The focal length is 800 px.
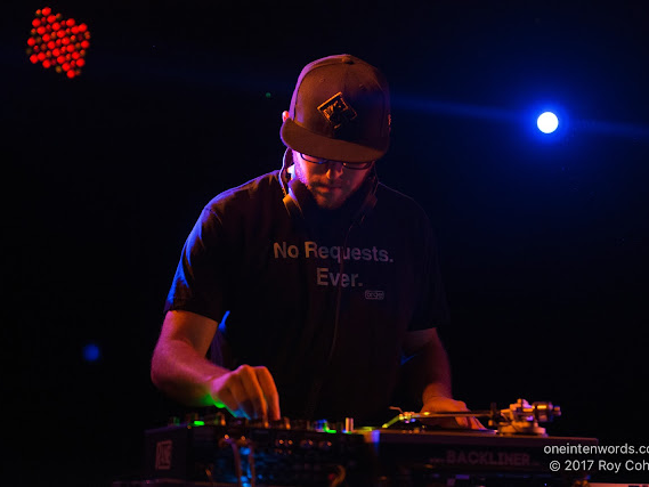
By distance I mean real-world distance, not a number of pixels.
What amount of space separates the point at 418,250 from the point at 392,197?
0.79 ft

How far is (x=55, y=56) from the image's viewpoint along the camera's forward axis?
4.36 m

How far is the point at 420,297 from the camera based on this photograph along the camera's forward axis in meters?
3.20

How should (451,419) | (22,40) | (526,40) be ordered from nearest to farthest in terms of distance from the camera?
(451,419) < (22,40) < (526,40)

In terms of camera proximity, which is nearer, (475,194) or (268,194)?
(268,194)

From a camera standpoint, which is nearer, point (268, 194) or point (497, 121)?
point (268, 194)

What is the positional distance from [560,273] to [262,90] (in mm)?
2304

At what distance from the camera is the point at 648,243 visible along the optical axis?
5405 millimetres

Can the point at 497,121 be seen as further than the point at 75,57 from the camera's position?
Yes

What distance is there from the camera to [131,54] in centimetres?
452

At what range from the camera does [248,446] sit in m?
1.71

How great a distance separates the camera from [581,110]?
5.36 m

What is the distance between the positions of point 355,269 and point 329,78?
0.70m

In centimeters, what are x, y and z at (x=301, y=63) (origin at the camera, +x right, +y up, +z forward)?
(-14, 108, 480)

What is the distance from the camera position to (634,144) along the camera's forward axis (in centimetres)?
540

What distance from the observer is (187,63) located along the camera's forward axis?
462cm

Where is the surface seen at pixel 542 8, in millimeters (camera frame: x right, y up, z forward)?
(1407, 1518, 5180)

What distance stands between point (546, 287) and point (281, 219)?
2914 millimetres

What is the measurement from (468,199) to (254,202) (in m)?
2.64

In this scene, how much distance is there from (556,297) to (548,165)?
88 cm

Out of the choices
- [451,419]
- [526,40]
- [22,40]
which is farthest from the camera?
[526,40]

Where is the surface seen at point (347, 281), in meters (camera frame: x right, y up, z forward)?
(0.08, -0.14, 2.93)

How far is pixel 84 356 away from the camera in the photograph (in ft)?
14.6
